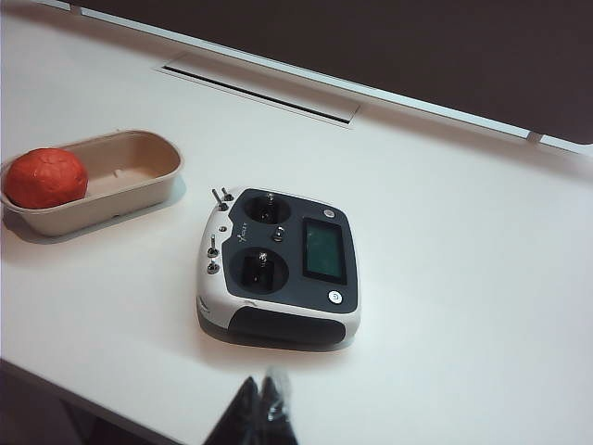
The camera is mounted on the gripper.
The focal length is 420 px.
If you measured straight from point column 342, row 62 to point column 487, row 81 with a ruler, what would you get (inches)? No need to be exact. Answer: about 10 inches
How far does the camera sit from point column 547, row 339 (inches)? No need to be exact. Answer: about 17 inches
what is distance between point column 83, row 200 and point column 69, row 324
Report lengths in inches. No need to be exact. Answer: about 5 inches
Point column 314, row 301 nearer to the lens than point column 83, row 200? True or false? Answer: true
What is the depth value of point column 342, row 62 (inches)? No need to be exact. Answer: about 31 inches
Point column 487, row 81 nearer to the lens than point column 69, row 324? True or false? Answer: false
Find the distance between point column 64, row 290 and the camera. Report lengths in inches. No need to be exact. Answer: about 16 inches
